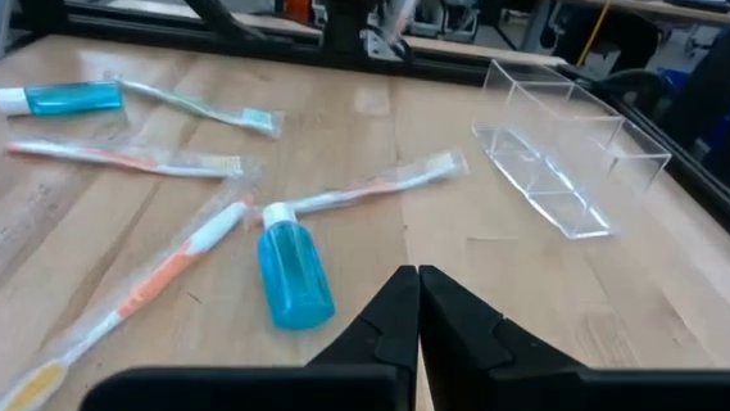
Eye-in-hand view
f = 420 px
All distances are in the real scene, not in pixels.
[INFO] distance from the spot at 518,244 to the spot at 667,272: 12 cm
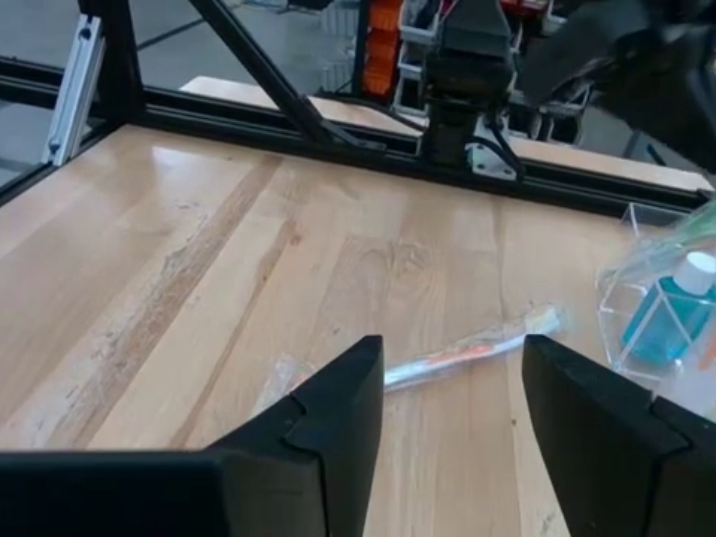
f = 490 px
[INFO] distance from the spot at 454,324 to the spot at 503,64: 26 cm
